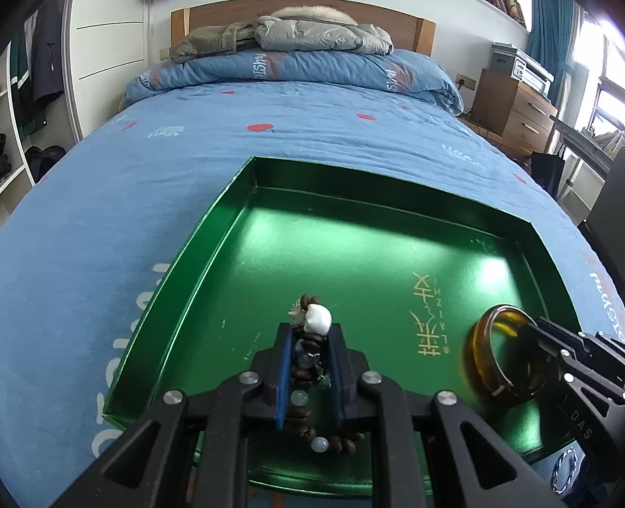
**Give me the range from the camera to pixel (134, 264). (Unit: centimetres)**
About 15.4 cm

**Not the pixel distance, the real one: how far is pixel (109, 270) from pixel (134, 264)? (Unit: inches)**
About 1.0 in

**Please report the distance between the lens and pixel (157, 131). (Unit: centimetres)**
About 36.9 cm

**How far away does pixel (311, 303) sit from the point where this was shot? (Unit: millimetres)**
About 135 mm

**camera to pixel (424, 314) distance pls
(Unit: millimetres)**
About 147 mm

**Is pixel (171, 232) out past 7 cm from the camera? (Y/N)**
Y

